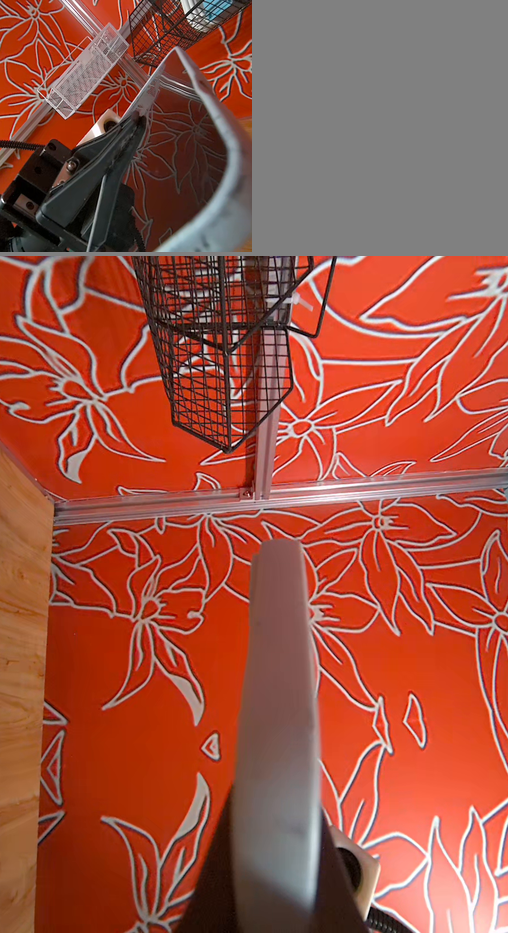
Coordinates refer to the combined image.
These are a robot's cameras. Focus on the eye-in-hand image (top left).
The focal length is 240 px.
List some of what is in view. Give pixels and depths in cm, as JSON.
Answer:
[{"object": "wall", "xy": [24, 61], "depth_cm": 72.0}]

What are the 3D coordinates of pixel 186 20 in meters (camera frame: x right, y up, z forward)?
(0.100, 0.168, 0.437)

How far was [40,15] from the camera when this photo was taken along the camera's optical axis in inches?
30.05

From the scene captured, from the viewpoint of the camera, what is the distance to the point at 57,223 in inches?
5.67

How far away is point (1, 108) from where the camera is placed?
0.671 meters

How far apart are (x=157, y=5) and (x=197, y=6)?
0.857 feet

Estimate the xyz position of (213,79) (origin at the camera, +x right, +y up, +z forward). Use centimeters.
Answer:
(23.4, 11.8, 69.7)

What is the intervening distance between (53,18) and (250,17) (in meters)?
0.569

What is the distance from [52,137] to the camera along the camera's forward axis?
0.722 meters

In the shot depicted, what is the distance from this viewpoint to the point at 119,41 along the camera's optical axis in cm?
69.2

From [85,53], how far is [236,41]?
1.195ft

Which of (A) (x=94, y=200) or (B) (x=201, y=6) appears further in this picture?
(B) (x=201, y=6)

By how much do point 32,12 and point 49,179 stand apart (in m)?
0.737

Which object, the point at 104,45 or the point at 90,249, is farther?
the point at 104,45

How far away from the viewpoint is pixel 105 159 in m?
0.138

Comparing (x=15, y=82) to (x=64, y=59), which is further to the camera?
(x=64, y=59)

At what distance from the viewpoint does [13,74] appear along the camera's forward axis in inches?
27.61

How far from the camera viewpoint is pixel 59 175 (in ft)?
0.547
